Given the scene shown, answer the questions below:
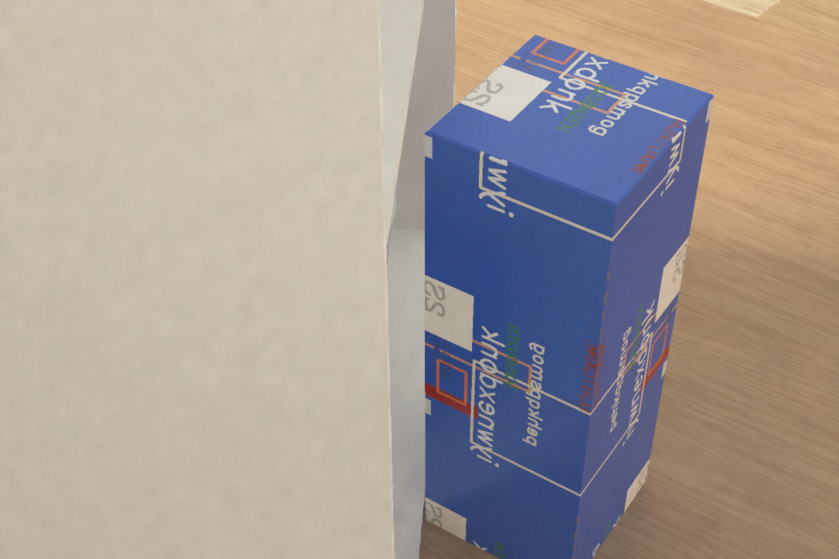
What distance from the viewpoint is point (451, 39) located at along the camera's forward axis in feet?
2.087

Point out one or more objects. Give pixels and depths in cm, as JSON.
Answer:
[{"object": "box", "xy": [552, 294], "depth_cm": 45.0}]

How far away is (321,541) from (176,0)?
0.604ft

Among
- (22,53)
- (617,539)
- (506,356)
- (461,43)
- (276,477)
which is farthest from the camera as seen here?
(461,43)

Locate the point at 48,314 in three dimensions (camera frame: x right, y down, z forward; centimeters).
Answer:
(-9.6, 0.9, 34.0)

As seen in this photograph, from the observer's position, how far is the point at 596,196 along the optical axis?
0.413 meters

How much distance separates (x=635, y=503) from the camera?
58.6 cm

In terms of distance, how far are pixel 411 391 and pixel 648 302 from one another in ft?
0.577

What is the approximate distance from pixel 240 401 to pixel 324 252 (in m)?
0.061

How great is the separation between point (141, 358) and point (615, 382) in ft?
0.663

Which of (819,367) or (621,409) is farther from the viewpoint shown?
(819,367)

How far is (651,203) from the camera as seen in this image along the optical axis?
441 mm

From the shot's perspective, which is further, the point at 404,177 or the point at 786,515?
the point at 404,177

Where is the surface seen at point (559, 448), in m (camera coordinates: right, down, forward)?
(0.053, 0.064, 0.496)

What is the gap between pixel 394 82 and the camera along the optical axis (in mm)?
374

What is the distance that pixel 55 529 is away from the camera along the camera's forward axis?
403mm

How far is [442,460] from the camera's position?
545mm

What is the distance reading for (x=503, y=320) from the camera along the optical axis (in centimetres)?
47.2
